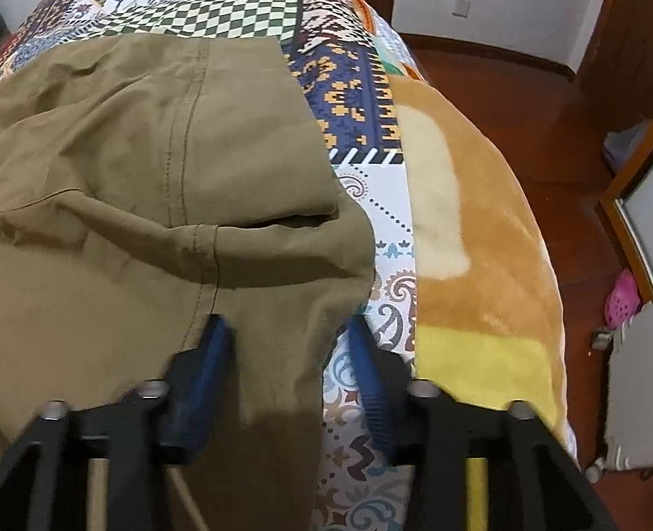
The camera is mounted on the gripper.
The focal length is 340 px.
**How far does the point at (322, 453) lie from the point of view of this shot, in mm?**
That's 100mm.

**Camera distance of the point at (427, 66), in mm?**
About 1287mm.

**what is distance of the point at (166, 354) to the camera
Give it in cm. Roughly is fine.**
It's about 11cm away.

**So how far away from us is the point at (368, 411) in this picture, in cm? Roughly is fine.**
Maybe 9cm.

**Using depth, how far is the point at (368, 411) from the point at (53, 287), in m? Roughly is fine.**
Best guess: 0.13m.

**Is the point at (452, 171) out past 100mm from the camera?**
Yep

